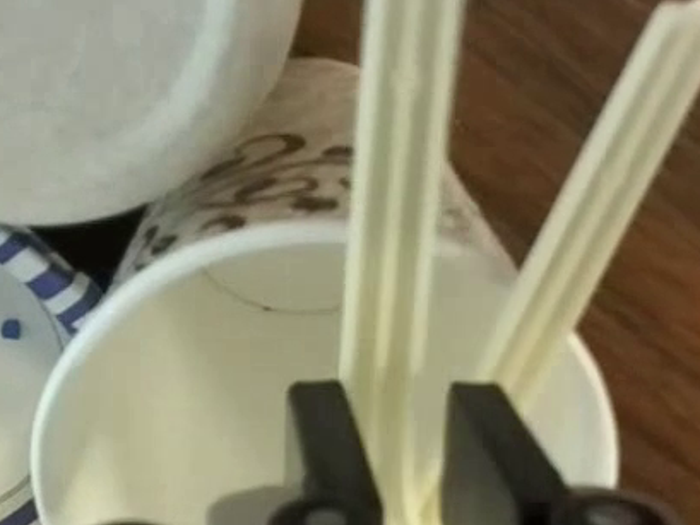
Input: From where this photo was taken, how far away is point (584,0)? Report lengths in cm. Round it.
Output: Looks like 27 cm.
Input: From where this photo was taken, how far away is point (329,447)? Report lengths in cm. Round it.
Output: Looks like 15 cm.
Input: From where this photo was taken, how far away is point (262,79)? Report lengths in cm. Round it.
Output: Looks like 17 cm.
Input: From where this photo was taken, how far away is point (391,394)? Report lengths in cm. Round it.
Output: Looks like 17 cm.
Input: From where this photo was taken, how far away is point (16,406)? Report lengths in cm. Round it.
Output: Looks like 30 cm.
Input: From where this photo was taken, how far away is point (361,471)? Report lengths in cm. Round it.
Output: Looks like 14 cm.
